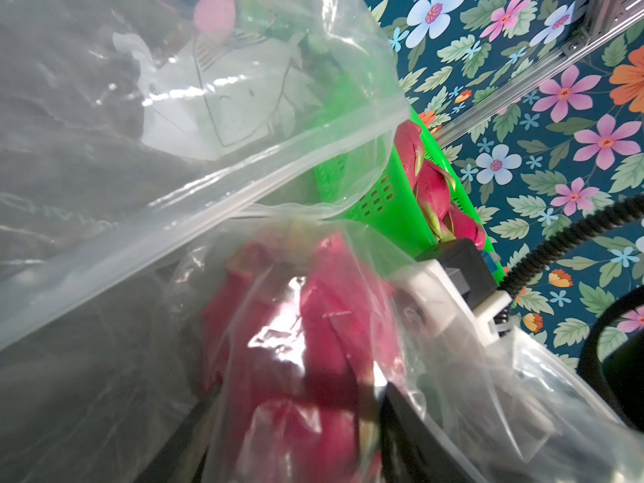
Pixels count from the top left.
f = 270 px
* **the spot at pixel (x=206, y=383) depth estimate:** 76 millimeters
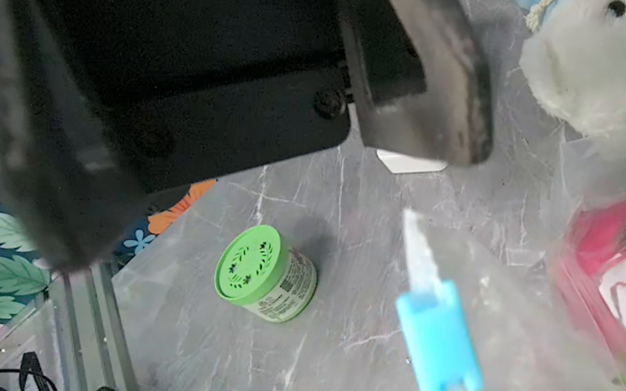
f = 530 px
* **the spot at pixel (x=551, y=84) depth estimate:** 346 millimeters
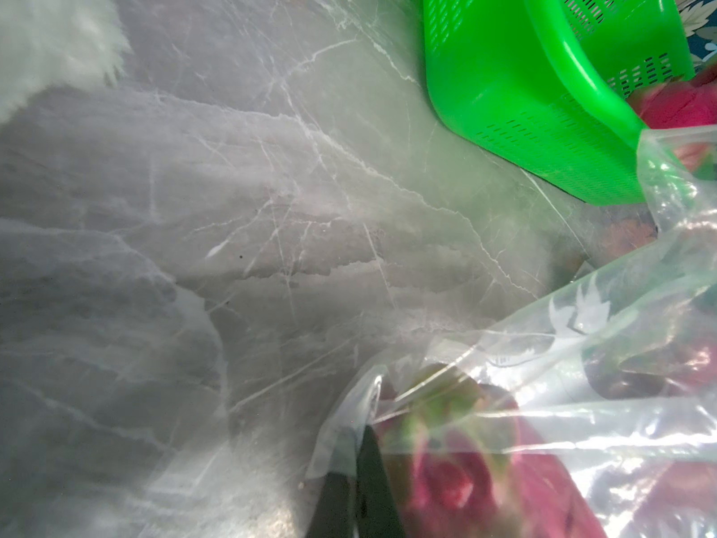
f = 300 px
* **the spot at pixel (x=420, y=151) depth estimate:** 214 millimeters
